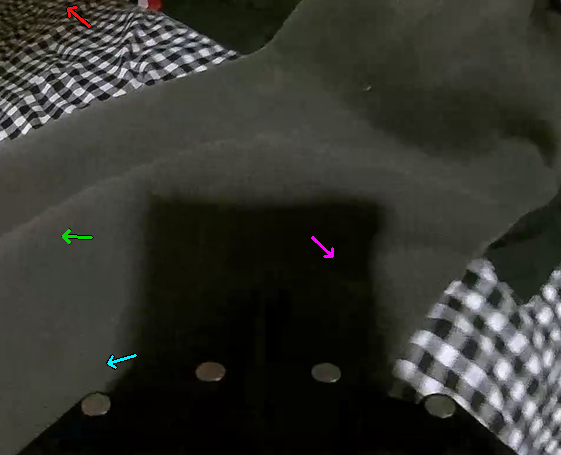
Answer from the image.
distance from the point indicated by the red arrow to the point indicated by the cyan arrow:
0.45 metres.
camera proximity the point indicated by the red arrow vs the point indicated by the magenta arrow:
The point indicated by the magenta arrow.
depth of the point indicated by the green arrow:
0.13 metres.
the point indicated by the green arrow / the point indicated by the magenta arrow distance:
0.11 metres.
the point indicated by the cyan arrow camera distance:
0.11 metres.
